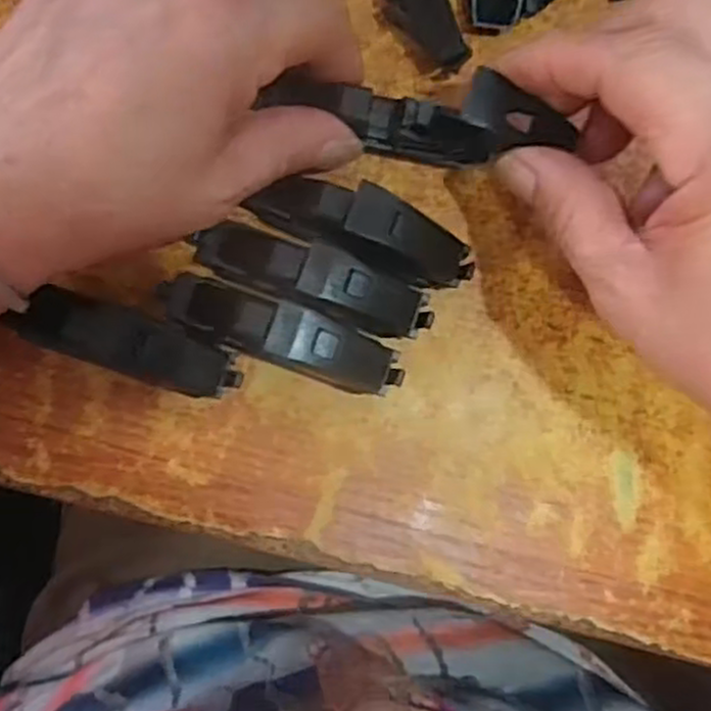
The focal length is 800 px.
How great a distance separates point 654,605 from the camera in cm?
27.9

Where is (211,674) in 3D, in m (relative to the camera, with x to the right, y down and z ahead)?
(-0.066, 0.145, 0.361)

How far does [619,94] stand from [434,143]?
72 millimetres

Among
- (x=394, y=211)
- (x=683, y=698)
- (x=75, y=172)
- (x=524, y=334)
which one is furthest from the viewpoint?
(x=683, y=698)

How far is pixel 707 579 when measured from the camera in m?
0.285

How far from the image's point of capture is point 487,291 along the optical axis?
0.280 metres

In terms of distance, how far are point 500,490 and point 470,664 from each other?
13.4cm

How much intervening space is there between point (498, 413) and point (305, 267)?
0.084m

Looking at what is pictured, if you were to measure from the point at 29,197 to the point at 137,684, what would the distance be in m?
0.257

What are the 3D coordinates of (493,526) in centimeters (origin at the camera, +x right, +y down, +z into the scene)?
(4.6, 5.7, 27.4)

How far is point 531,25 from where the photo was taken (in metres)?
0.290

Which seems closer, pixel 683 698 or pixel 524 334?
pixel 524 334

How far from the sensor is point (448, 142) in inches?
10.53

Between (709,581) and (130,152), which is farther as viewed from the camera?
(709,581)

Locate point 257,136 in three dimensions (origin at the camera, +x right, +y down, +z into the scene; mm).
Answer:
(-29, -65, 233)

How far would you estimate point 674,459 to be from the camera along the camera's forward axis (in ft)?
0.937

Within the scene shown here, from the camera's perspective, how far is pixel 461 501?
27.3cm

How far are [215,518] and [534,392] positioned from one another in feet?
0.382

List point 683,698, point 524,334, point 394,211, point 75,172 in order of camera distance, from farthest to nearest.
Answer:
point 683,698
point 524,334
point 394,211
point 75,172

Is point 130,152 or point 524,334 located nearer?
point 130,152

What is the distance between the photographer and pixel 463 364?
27.6 centimetres

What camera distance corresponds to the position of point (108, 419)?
256 millimetres

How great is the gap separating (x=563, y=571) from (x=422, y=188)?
138 mm
